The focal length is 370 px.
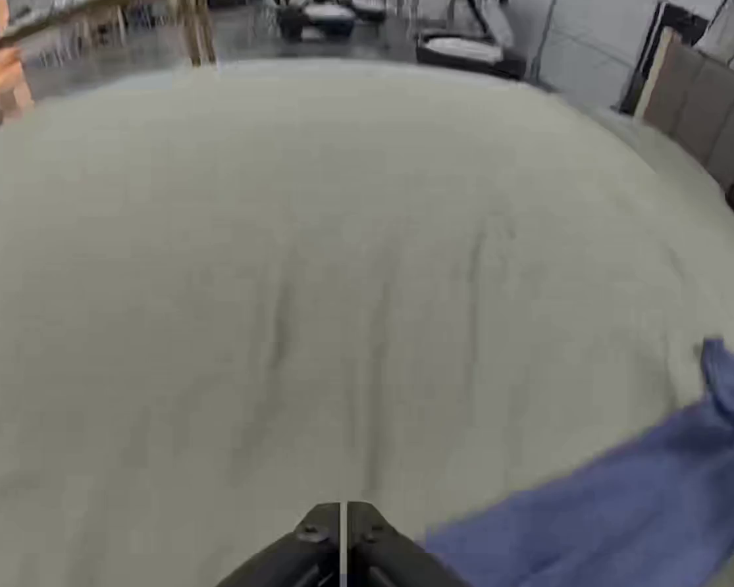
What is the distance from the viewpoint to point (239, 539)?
0.501ft

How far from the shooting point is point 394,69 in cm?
82.3

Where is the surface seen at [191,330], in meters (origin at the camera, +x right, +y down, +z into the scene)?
(-0.123, 0.024, 0.243)

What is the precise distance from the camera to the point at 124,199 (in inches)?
14.13

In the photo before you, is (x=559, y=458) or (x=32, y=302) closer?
(x=559, y=458)

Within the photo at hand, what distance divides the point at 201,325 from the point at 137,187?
251 millimetres

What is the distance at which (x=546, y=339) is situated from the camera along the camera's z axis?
0.894 ft

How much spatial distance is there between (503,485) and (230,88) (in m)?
0.775

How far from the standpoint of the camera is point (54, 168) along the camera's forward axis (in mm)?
430

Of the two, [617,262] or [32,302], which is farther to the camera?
[617,262]

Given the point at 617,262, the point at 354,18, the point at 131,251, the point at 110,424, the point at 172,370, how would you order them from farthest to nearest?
the point at 354,18 → the point at 617,262 → the point at 131,251 → the point at 172,370 → the point at 110,424

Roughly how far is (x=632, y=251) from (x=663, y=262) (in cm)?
5.6

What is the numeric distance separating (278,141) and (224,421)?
1.277ft

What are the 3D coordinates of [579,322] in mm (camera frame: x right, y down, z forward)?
(184, 20, 292)

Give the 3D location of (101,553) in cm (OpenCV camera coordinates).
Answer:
(-14.1, 13.4, 13.0)

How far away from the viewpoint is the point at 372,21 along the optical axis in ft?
12.448

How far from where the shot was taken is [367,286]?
289mm

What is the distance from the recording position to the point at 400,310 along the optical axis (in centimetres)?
27.6

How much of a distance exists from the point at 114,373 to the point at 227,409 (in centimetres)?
9.0

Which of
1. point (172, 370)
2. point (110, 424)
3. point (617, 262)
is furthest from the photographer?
point (617, 262)

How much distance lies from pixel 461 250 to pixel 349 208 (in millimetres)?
115

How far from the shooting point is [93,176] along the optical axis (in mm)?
401
